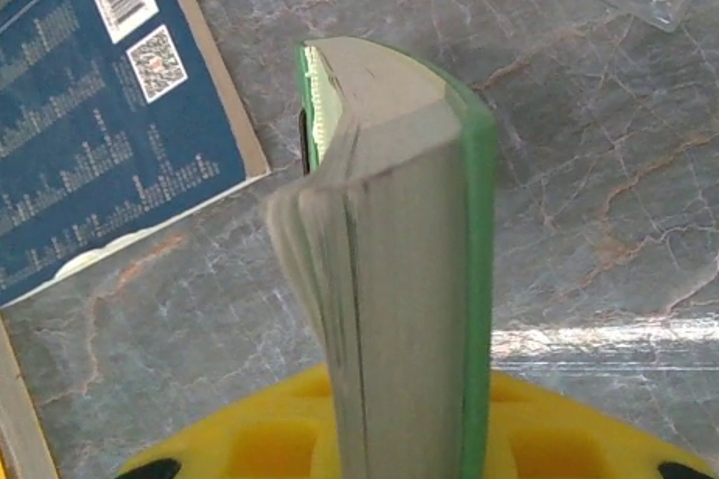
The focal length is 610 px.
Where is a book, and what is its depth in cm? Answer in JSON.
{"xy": [385, 232], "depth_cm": 5.1}
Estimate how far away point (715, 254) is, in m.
0.193
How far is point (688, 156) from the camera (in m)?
0.191
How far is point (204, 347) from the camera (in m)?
0.282
